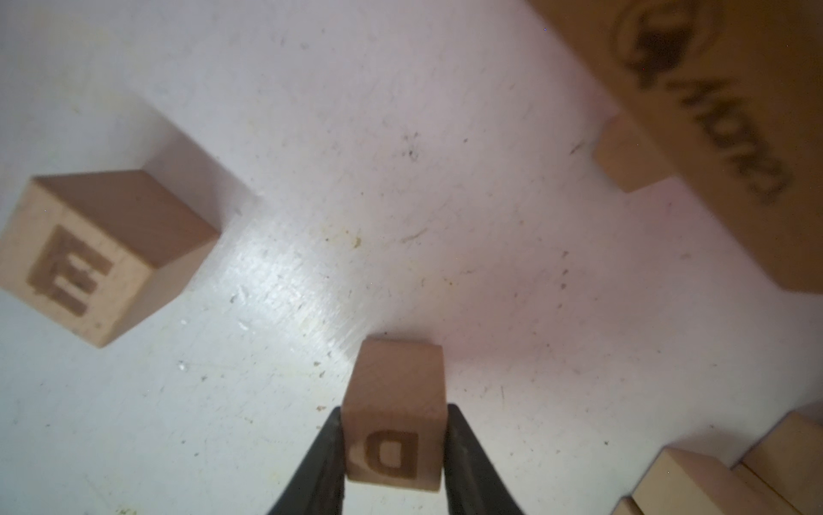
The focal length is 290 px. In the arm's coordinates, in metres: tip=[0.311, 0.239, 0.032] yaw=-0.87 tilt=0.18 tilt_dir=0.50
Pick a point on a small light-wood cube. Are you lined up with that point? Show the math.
Small light-wood cube: at (392, 413)
Where the gripper would land: (401, 421)
Offset right in the image ≈ -0.003 m
Offset up in the image ≈ 0.013 m
Image right, in the arm's axes = (cos(yaw), sin(yaw)) = (cos(-0.87), sin(-0.87)) = (0.645, -0.764)
Image up, in the arm's axes = (-sin(yaw), cos(yaw)) = (0.764, 0.645)
Move = offset right · image right + offset up · image up = -0.003 · (0.645, -0.764) + 0.013 · (0.764, 0.645) = (0.008, 0.011) m
Target = tip + move = (0.311, 0.239) + (0.008, 0.011) = (0.319, 0.250) m
Distance to move = √(0.008² + 0.011²) = 0.014 m
Lined up (within 0.02 m)? 0.014 < 0.02, so yes
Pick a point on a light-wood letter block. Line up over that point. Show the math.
Light-wood letter block: at (687, 485)
Where the gripper would land: (401, 421)
Offset right in the image ≈ 0.116 m
Offset up in the image ≈ -0.039 m
Image right, in the arm's axes = (cos(yaw), sin(yaw)) = (cos(-0.87), sin(-0.87)) = (0.645, -0.764)
Image up, in the arm's axes = (-sin(yaw), cos(yaw)) = (0.764, 0.645)
Move = offset right · image right + offset up · image up = 0.116 · (0.645, -0.764) + (-0.039) · (0.764, 0.645) = (0.045, -0.114) m
Target = tip + move = (0.311, 0.239) + (0.045, -0.114) = (0.356, 0.125) m
Distance to move = √(0.045² + (-0.114)²) = 0.123 m
Lined up before moving (within 0.02 m)? 0.123 ≥ 0.02, so no
